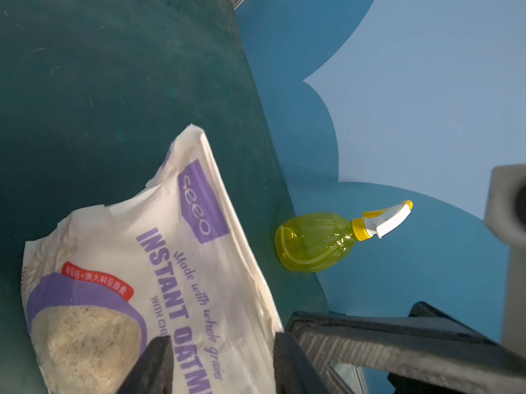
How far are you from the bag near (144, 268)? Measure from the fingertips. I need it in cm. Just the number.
5.8

